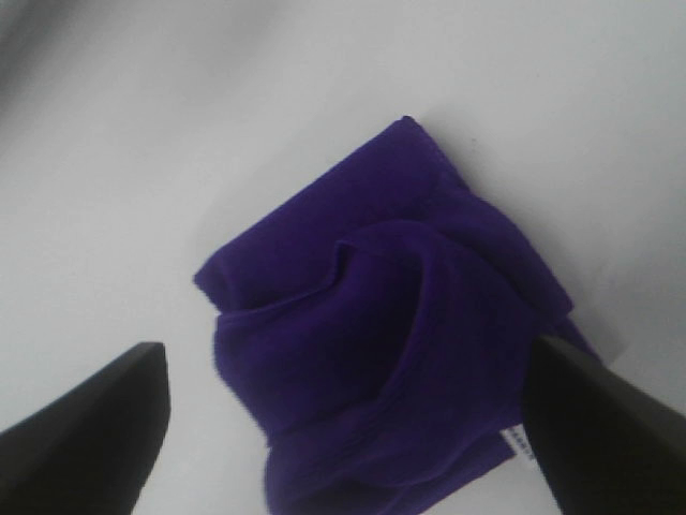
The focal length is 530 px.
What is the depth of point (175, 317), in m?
0.25
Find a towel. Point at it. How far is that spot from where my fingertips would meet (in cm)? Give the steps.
Where the fingertips would meet: at (344, 378), depth ~ 12.0 cm
Towel: at (386, 355), depth ~ 19.9 cm
Ahead = object depth - fingertip depth = 19.9 - 12.0 = 7.9 cm
Right of the fingertips ~ 1.6 cm
Down from the fingertips ~ 1.2 cm
Straight-line distance = sqrt(ahead**2 + right**2 + down**2) = sqrt(7.9**2 + 1.6**2 + 1.2**2) = 8.1 cm
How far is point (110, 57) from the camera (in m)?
0.26
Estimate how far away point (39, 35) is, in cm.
27.4
